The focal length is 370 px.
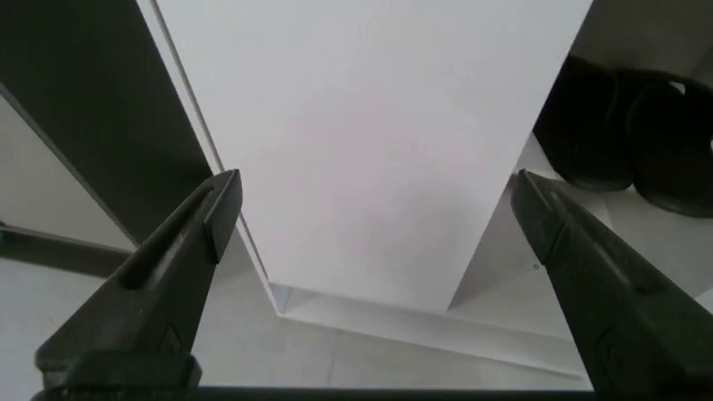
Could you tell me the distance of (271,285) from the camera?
507mm

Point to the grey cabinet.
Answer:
(67,111)

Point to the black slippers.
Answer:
(630, 139)

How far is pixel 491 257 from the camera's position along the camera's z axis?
483 mm
